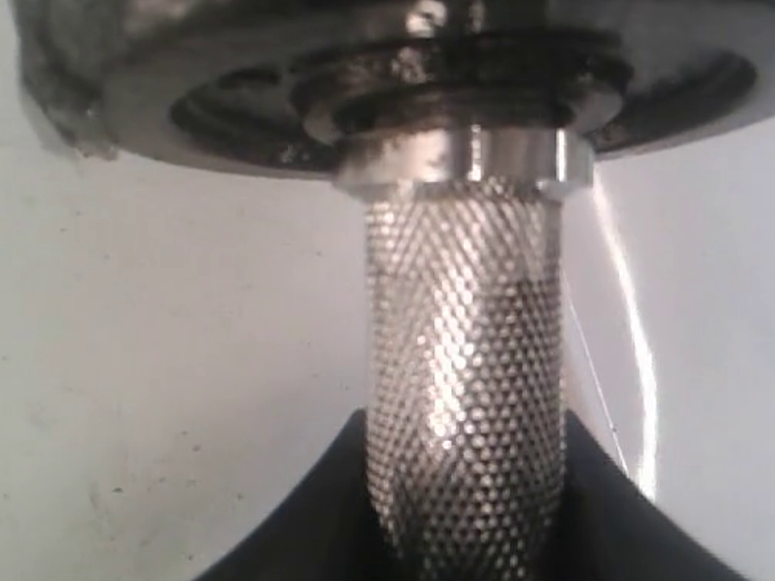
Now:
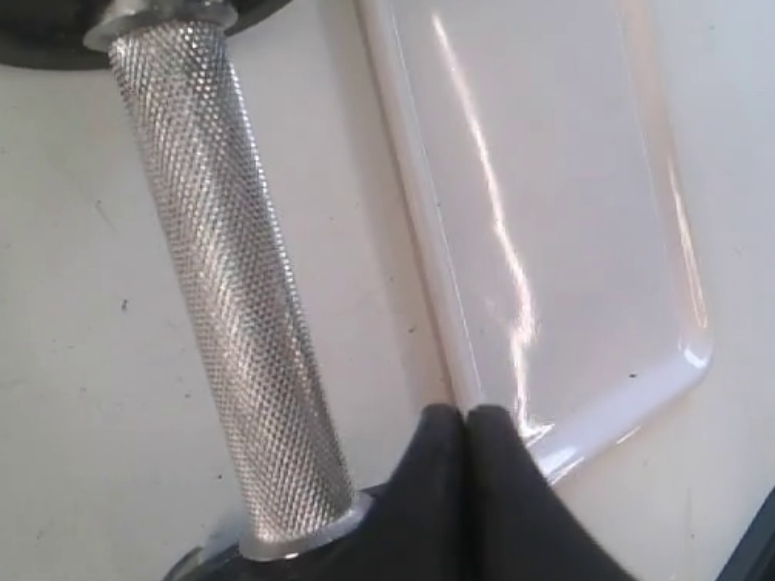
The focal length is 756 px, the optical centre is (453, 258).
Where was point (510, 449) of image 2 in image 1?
on the gripper
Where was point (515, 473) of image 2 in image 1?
on the gripper
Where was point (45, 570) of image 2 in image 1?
out of view
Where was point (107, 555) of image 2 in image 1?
out of view
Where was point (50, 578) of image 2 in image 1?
out of view
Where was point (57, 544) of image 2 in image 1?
out of view
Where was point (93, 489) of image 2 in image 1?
out of view
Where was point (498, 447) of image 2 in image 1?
on the gripper
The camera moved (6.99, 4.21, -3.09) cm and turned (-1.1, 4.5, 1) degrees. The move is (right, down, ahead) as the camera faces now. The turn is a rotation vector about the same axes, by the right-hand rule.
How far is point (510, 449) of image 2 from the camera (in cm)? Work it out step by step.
Match in image 1: it moves with the camera, so can't triangulate
Depth ≈ 10.0 cm
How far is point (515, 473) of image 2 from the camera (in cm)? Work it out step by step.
Match in image 1: it moves with the camera, so can't triangulate
Depth ≈ 9.3 cm
